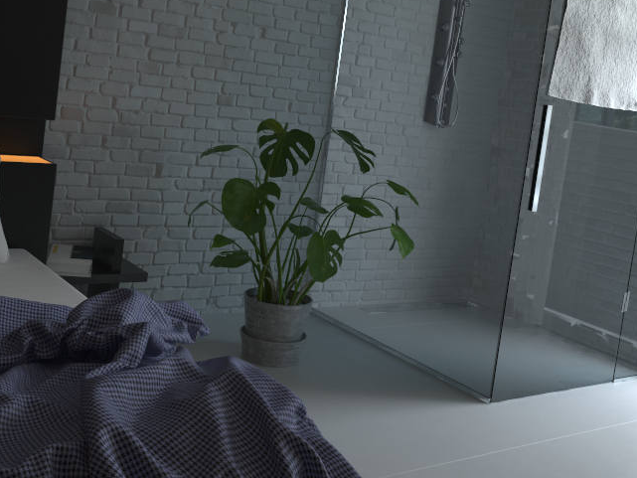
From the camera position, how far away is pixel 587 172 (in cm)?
379

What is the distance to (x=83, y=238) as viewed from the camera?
404 cm

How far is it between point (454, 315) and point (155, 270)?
4.74 ft

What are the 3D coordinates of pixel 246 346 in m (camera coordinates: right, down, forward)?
(-0.31, 0.46, 3.88)

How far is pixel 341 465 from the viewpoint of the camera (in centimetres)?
180

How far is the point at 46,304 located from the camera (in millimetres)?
2359

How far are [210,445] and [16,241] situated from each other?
7.18ft

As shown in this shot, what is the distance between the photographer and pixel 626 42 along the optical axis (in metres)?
3.75

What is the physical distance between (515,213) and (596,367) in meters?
1.00

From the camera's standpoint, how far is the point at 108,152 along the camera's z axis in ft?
13.2

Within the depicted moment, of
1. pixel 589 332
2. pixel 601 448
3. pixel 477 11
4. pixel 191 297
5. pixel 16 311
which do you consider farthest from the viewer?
pixel 191 297

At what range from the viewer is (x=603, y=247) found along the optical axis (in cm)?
398

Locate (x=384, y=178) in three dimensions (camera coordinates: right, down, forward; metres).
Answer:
(0.32, -0.30, 4.30)

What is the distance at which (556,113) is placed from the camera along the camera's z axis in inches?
141

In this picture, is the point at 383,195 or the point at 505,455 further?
the point at 383,195

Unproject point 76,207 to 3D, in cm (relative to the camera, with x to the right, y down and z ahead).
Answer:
(-108, -15, 399)

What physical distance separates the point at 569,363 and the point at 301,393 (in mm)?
1270

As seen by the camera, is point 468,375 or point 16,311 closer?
point 16,311

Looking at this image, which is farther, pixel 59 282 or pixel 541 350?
pixel 541 350

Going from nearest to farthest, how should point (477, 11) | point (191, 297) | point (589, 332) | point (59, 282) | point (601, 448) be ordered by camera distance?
point (59, 282), point (601, 448), point (477, 11), point (589, 332), point (191, 297)

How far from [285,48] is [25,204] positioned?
1554mm

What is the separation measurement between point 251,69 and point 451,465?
2.18 meters

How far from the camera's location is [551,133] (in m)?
3.60
